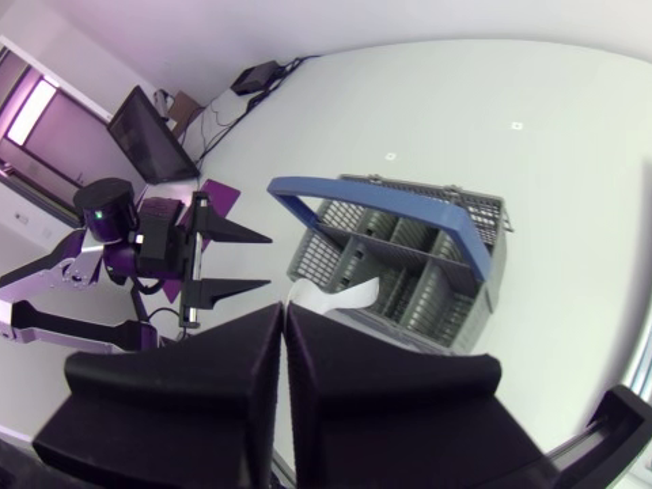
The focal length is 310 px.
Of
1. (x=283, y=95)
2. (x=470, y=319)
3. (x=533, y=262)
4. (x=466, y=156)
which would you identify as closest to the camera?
(x=470, y=319)

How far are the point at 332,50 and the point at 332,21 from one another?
0.138 m

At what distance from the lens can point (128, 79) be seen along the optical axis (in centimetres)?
196.0

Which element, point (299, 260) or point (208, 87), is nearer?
point (299, 260)

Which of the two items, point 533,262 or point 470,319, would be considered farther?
point 533,262

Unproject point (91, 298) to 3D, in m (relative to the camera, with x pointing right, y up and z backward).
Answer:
(-1.957, -0.491, -2.040)

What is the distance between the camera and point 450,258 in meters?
0.289

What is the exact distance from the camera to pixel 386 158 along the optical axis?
532 mm

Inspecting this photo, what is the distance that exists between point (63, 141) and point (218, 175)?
12.562 ft

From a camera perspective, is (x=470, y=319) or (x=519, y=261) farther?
(x=519, y=261)

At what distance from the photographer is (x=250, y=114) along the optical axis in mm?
984

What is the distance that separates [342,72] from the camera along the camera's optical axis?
76.3cm

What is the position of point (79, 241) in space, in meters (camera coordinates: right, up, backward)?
(-0.281, 0.000, -0.273)

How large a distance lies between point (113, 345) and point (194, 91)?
194.5cm

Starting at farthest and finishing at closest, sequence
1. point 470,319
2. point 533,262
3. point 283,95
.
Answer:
point 283,95, point 533,262, point 470,319

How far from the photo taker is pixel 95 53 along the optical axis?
167.3cm

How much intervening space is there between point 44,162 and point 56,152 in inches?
9.01

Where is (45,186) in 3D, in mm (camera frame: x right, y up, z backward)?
(-3842, 760, -2902)

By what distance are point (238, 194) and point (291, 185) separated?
53.0cm

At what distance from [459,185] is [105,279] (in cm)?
302.4

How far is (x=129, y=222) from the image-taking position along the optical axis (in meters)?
0.274

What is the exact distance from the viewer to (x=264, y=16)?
2.678ft

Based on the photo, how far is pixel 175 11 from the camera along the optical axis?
0.942m
